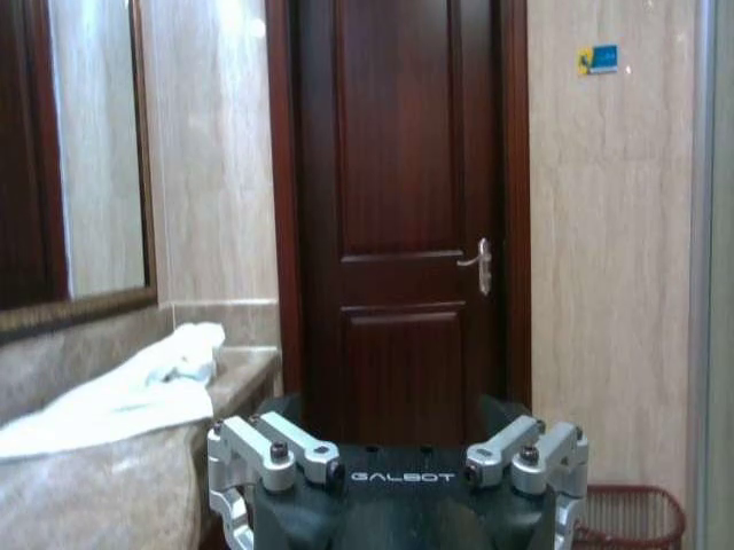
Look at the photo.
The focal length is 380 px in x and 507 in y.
Report the depth value at the point at column 184, row 50.
4.2 feet
Is the camera more than 9.6 feet away from the point at column 302, row 48? (yes/no)
no
How far off is the point at column 716, row 253 from whoever took this picture?
3.7 feet
In this picture, how far from the camera is the point at column 423, row 280?
4.4 feet
Any idea how far the point at column 291, row 303 is from the point at column 716, row 253?
4.4 feet
